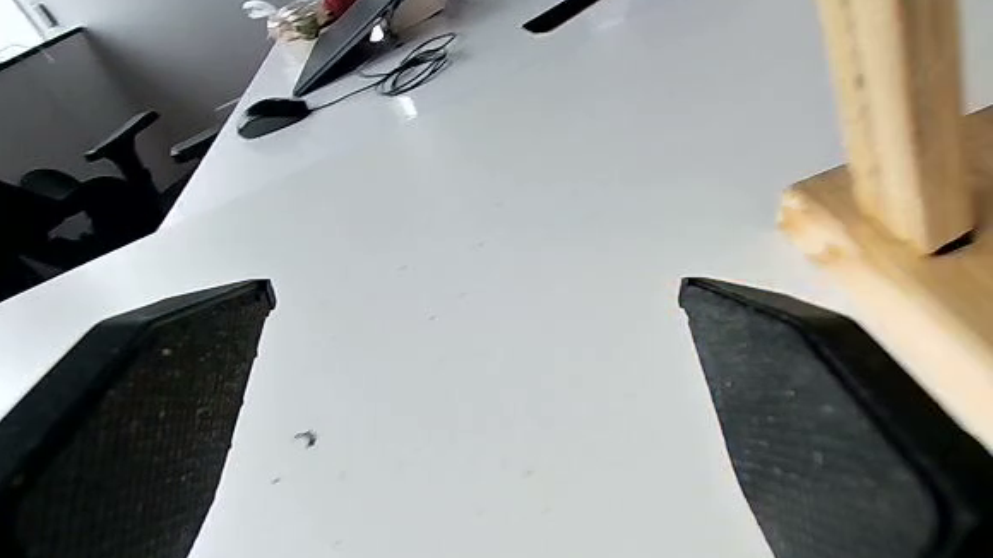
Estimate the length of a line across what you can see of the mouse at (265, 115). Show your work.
Actual size ≈ 10.6 cm
Edge pixels: (238, 126), (304, 102)
Apparent size = √((304 − 238)² + (126 − 102)²) = 70 px
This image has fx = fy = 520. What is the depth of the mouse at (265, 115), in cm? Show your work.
Depth = focal length × actual size ÷ apparent size = 520 × 10.6 ÷ 70 = 78.7 cm
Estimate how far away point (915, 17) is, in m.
0.146
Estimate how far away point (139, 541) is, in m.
0.061
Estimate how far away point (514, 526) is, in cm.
19.8
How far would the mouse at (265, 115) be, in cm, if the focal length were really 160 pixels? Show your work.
Depth = focal length × actual size ÷ apparent size = 160 × 10.6 ÷ 70 = 24.2 cm
